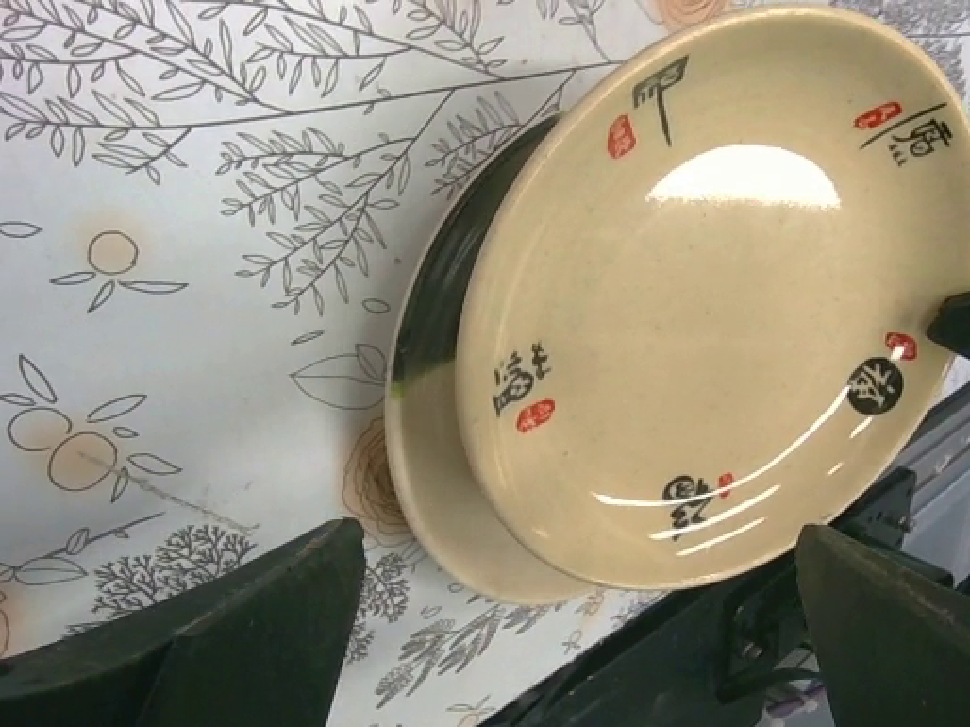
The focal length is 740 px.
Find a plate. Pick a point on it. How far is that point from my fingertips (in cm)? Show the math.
Where the fingertips would meet: pixel (578, 542), depth ≈ 14.9 cm
Plate: pixel (733, 314), depth ≈ 20.3 cm
Ahead = object depth − fingertip depth = 20.3 − 14.9 = 5.4 cm
Right of the fingertips ≈ 4.2 cm
Down from the fingertips ≈ -5.6 cm
Straight-line distance = √(ahead² + right² + down²) = √(5.4² + 4.2² + (-5.6)²) = 8.8 cm
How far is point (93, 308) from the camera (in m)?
0.140
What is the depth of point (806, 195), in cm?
19.1
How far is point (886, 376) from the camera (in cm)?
22.4
